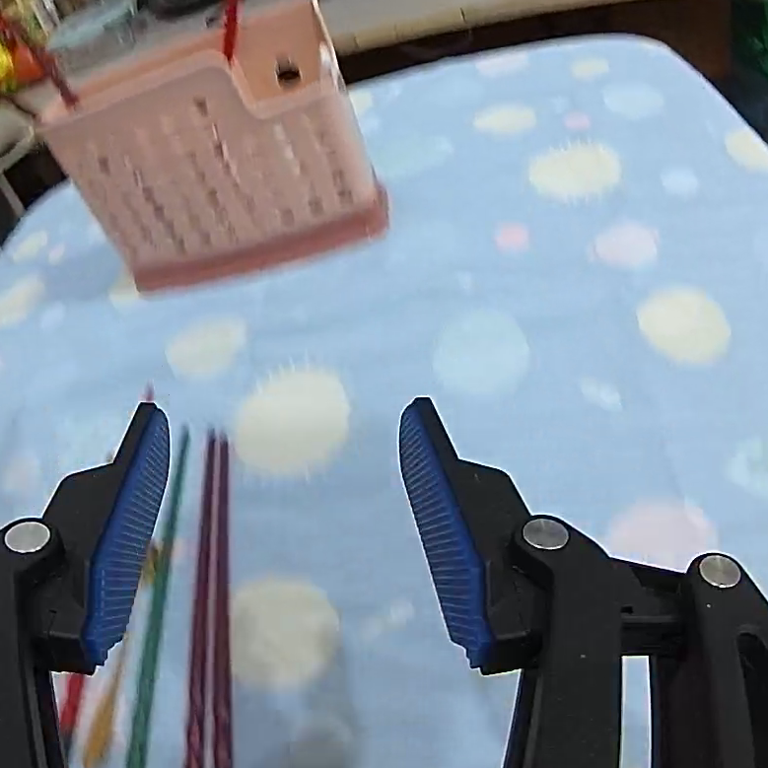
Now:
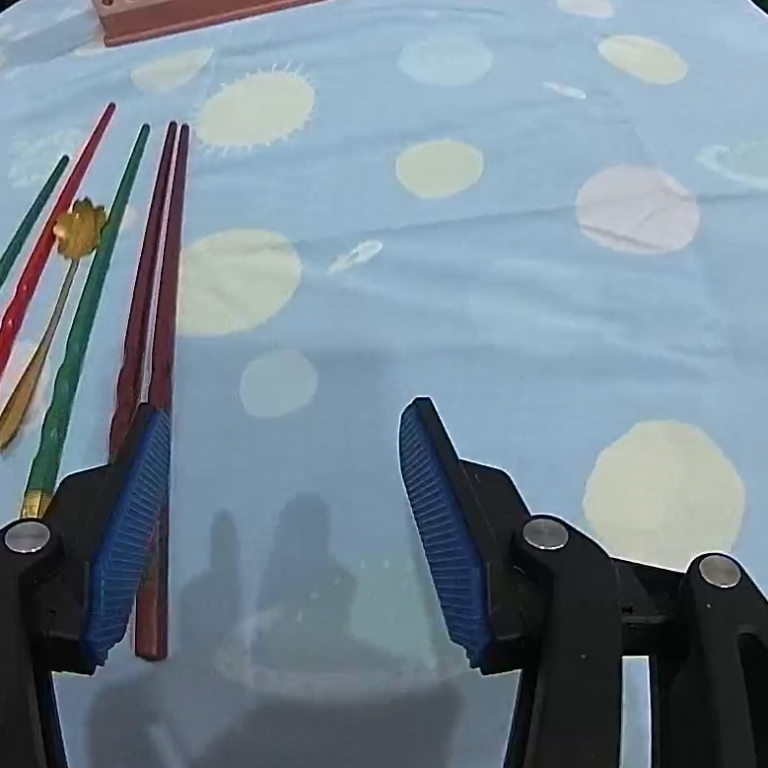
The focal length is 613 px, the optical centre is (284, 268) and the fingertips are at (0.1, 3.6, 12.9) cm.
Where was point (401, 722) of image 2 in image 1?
out of view
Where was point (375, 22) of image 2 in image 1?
[407, 296]
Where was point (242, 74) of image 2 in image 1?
[275, 366]
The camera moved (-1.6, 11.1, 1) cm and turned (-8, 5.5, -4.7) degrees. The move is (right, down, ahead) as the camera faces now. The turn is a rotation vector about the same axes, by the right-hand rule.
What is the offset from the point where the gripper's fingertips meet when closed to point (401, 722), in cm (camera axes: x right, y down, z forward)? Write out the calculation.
In image 1: out of view, so can't triangulate
Estimated depth ≈ 11.2 cm
Right of the camera ≈ 2.7 cm
Down from the camera ≈ 10.6 cm
Offset = (right, down, depth) − fingertips = (2.7, 10.6, 11.2) − (0.1, 3.6, 12.9) = (2.6, 7.0, -1.7) cm
Between the fingers? no
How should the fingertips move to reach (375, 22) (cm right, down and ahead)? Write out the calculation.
In image 1: (407, 296)
Lens distortion: too large to triangulate
Estimated depth ≈ 32.7 cm
Right of the camera ≈ 5.2 cm
Down from the camera ≈ -14.0 cm
Offset = (right, down, depth) − fingertips = (5.2, -14.0, 32.7) − (0.1, 3.6, 12.9) = (5.1, -17.6, 19.8) cm
Between the fingers? no
